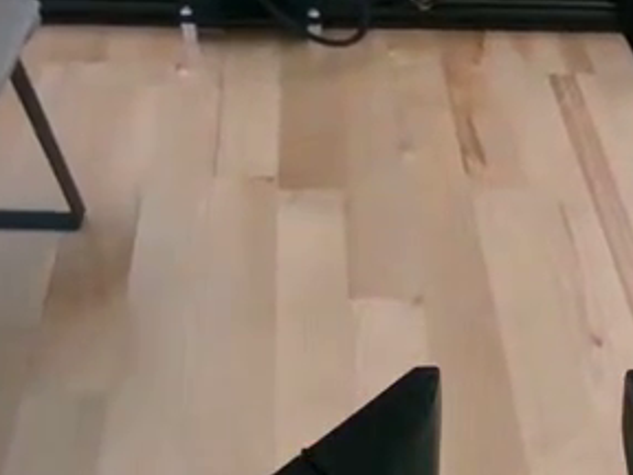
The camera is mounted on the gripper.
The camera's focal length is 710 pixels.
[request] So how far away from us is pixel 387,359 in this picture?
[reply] Depth: 44.6 centimetres.
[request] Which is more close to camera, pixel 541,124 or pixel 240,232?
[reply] Pixel 240,232 sits closer.
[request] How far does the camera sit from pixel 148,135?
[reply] Maybe 58.7 centimetres.
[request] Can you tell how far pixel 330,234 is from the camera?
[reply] Roughly 51.6 centimetres.
